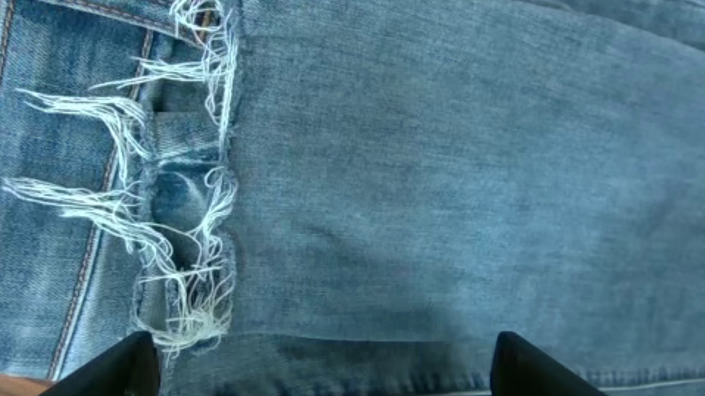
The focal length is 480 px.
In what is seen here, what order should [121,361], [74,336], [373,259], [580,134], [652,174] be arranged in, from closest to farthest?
[121,361] < [74,336] < [373,259] < [580,134] < [652,174]

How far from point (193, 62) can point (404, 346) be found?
0.494 feet

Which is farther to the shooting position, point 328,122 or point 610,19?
point 610,19

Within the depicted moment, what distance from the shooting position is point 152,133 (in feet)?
0.430

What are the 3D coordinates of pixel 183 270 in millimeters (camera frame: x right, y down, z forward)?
(-54, 23, 149)

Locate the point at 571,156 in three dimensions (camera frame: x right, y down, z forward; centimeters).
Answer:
(9.7, -1.8, 21.6)

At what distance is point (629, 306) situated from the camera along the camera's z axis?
28.5 cm

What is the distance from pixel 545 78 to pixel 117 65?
0.509 ft

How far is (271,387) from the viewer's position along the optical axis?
18.0cm

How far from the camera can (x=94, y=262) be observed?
0.460 feet

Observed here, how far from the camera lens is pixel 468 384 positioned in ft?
0.745

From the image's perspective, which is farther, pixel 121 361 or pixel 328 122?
pixel 328 122

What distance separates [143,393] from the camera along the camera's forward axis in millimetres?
88

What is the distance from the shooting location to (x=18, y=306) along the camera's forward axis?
0.134 metres

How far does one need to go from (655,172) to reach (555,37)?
0.110 m

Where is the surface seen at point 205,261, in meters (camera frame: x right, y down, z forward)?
(-0.047, 0.020, 0.150)

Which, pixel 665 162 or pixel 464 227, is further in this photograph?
pixel 665 162

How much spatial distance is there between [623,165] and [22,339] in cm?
25.4

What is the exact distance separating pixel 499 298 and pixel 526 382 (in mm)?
155

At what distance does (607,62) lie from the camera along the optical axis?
20.3 cm

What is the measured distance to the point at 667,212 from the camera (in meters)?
0.266

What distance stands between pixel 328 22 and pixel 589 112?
13.1 centimetres

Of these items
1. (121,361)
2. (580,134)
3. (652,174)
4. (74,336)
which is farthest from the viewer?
(652,174)
